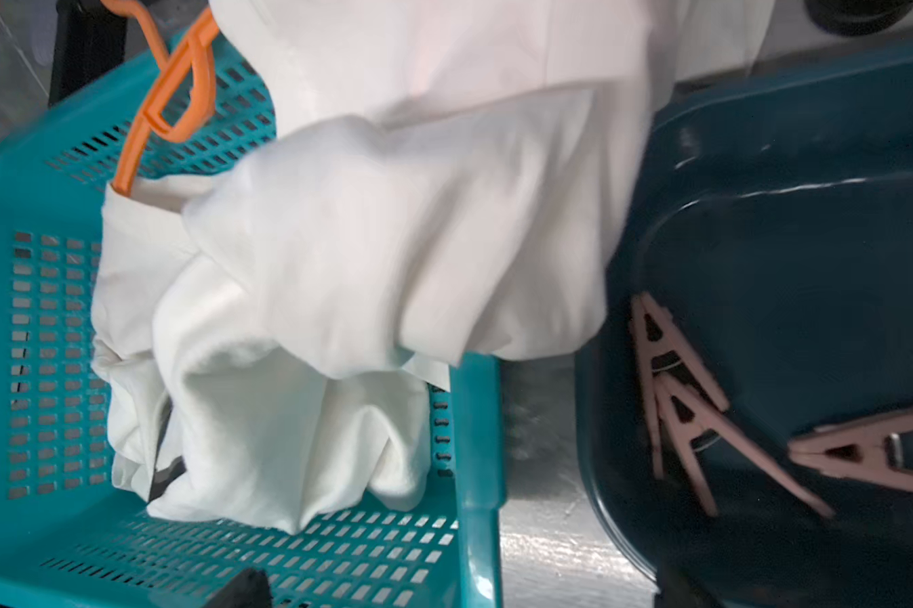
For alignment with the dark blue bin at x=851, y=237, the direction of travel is right.
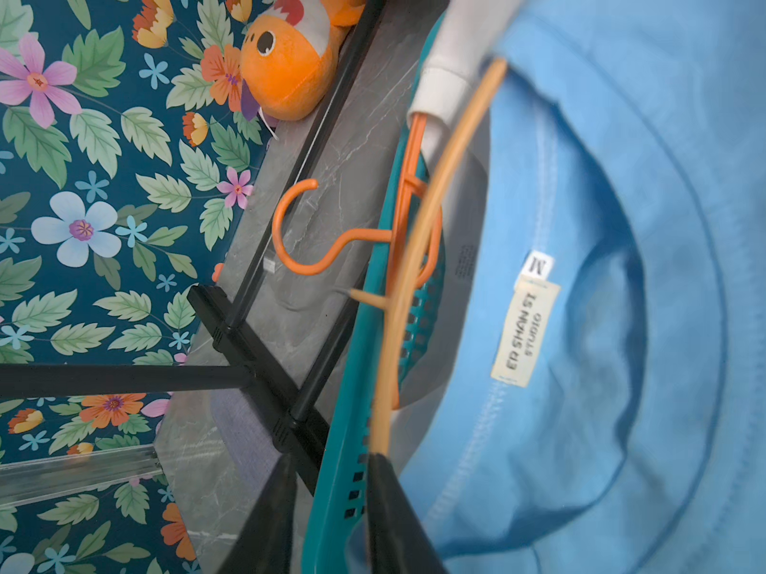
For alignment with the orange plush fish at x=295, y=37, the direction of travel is left.
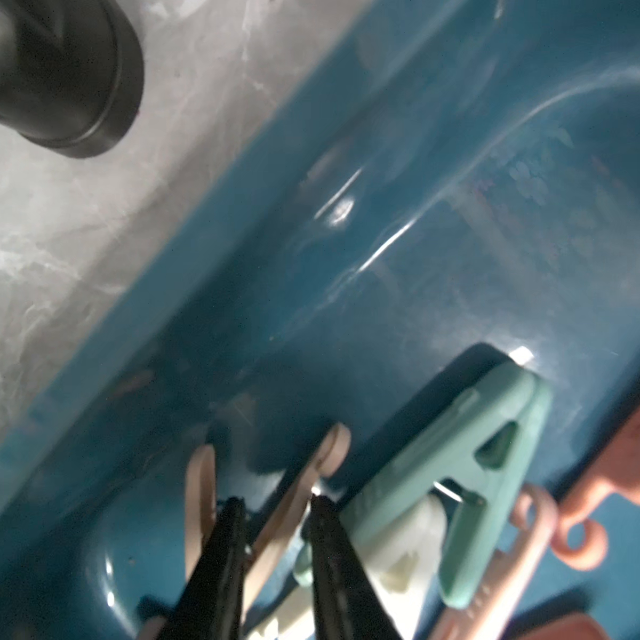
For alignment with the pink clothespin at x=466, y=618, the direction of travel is right.
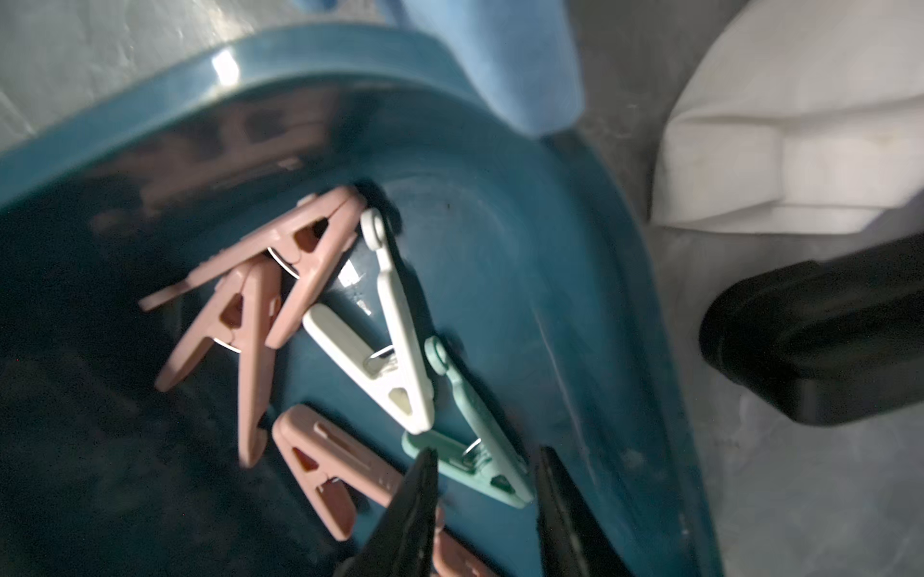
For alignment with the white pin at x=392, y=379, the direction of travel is left.
